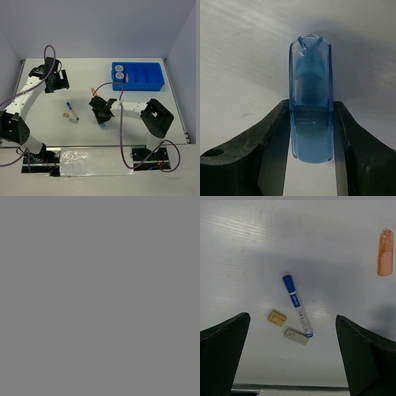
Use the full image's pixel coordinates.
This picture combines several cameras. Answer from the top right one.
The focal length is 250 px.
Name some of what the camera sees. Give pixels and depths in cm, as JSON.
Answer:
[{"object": "light-blue bar", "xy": [311, 69], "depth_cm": 12.8}]

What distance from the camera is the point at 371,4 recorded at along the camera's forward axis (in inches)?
4.54

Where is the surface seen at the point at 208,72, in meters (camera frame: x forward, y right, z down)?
(0.155, -0.053, -0.015)

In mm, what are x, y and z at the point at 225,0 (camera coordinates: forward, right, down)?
(127, -36, -49)

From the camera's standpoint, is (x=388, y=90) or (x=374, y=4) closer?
(x=374, y=4)

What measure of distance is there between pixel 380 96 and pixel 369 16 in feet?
0.16

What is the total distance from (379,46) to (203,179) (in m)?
0.11

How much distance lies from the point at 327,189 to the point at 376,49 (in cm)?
12.4

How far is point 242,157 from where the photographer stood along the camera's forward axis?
0.07 meters

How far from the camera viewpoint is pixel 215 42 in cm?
14.2

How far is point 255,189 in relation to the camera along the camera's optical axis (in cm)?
7.2

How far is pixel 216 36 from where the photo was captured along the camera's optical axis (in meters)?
0.14

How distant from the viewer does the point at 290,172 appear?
0.20 metres

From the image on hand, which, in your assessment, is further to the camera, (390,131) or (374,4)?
(390,131)

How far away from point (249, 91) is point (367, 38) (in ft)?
0.25

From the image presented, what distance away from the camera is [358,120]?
158 mm

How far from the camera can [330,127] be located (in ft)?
0.46

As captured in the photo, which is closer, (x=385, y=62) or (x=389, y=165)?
(x=389, y=165)
